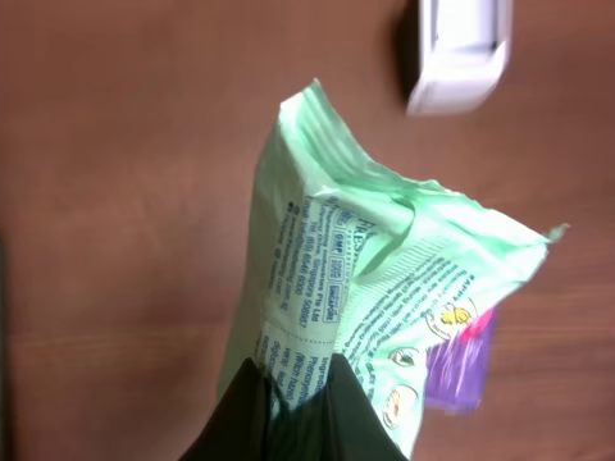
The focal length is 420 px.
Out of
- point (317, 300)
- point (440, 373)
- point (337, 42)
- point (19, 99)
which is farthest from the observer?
point (337, 42)

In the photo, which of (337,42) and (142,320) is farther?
(337,42)

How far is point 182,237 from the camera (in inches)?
15.84

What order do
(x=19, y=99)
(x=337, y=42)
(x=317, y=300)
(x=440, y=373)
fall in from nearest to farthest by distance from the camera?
(x=317, y=300)
(x=440, y=373)
(x=19, y=99)
(x=337, y=42)

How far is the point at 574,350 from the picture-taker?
0.46m

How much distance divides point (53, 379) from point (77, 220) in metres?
0.15

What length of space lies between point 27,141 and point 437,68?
0.41m

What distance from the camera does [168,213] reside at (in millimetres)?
403

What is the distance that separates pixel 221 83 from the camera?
43.2 cm

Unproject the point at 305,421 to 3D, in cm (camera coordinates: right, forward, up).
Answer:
(0.0, 6.6, -3.0)

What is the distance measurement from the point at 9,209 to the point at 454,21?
0.46 meters

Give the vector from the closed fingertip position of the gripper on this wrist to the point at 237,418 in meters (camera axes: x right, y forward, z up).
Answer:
(-0.005, -0.028, 0.004)

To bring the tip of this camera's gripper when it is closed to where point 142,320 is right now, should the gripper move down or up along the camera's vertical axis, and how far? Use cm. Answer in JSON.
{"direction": "down", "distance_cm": 5.2}

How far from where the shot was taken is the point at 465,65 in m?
0.41

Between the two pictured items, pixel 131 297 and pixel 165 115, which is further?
pixel 165 115

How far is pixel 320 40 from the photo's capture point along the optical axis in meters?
0.46

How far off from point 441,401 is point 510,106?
33.3cm

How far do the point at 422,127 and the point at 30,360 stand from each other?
0.46 m

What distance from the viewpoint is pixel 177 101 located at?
0.42 metres

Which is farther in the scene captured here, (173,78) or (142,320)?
(173,78)

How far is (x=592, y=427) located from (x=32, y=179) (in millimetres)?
620

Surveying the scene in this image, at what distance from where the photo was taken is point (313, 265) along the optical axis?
95 mm

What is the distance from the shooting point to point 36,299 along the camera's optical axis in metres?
0.37

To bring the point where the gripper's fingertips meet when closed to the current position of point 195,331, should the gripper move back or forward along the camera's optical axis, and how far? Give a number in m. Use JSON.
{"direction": "forward", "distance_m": 0.297}

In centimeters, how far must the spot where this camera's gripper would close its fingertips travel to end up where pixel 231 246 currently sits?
32.3

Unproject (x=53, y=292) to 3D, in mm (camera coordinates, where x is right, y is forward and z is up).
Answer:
(-239, 374, -58)

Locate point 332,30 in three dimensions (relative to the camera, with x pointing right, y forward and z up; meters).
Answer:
(0.027, 0.462, 0.222)
